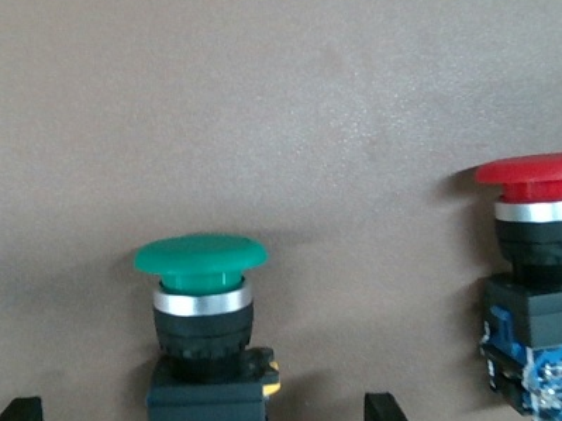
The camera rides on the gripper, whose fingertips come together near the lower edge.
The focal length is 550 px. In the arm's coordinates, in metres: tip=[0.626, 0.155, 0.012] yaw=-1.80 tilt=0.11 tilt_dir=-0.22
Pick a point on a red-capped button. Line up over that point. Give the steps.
Red-capped button: pixel (552, 287)
Where the gripper would land: (203, 404)
Offset right in the image ≈ 0.102 m
Offset up in the image ≈ 0.035 m
Image right, in the arm's axes = (cos(yaw), sin(yaw)) = (cos(-1.80), sin(-1.80)) = (-0.227, -0.974)
Image up, in the arm's axes = (-sin(yaw), cos(yaw)) = (0.974, -0.227)
Move = offset right × image right + offset up × image up = 0.102 × (-0.227, -0.974) + 0.035 × (0.974, -0.227) = (0.011, -0.107) m
Target = tip + move = (0.626, 0.155) + (0.011, -0.107) = (0.637, 0.048) m
Distance to move = √(0.011² + (-0.107)²) = 0.108 m
Lined up already (within 0.02 m)? 0.108 ≥ 0.02, so no
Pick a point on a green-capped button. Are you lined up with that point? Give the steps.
Green-capped button: pixel (202, 361)
Where the gripper would land: (203, 404)
Offset right in the image ≈ 0.000 m
Offset up in the image ≈ 0.016 m
Image right, in the arm's axes = (cos(yaw), sin(yaw)) = (cos(-1.80), sin(-1.80)) = (-0.227, -0.974)
Image up, in the arm's axes = (-sin(yaw), cos(yaw)) = (0.974, -0.227)
Move = offset right × image right + offset up × image up = 0.000 × (-0.227, -0.974) + 0.016 × (0.974, -0.227) = (0.016, -0.004) m
Target = tip + move = (0.626, 0.155) + (0.016, -0.004) = (0.642, 0.151) m
Distance to move = √(0.016² + (-0.004)²) = 0.016 m
Lined up (within 0.02 m)? 0.016 < 0.02, so yes
